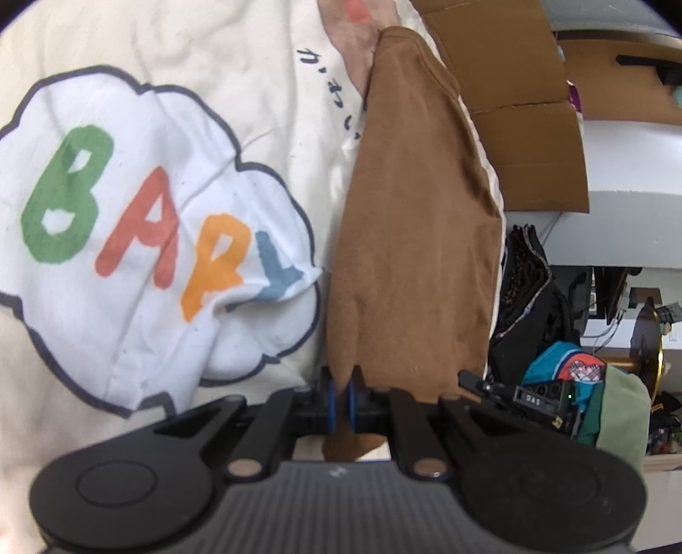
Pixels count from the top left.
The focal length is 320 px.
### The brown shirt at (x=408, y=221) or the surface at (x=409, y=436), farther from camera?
the brown shirt at (x=408, y=221)

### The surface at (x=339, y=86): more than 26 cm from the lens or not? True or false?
false

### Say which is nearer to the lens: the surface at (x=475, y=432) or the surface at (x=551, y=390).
the surface at (x=475, y=432)

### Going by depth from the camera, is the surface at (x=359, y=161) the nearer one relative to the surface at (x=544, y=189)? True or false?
true

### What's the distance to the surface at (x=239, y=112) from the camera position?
about 12 cm

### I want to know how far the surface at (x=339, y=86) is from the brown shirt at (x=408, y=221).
about 11 cm

